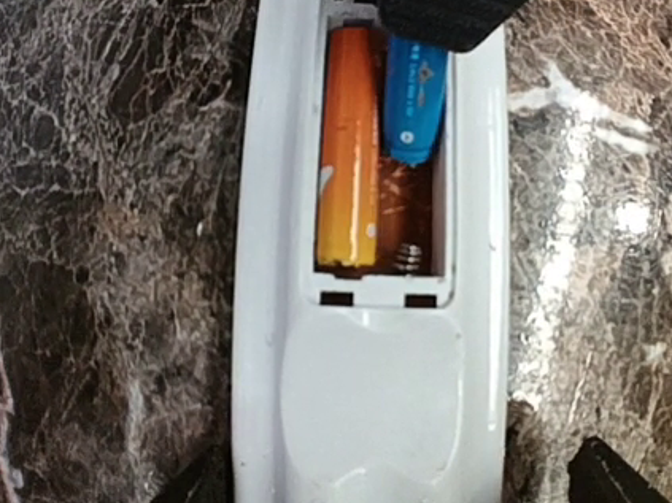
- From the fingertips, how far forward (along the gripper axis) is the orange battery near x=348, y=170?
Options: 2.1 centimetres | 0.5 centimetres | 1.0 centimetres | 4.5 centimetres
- 2.1 centimetres
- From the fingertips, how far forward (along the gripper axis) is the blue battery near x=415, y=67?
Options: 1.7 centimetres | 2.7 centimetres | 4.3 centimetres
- 2.7 centimetres
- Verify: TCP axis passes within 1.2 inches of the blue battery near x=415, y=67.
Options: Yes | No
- No
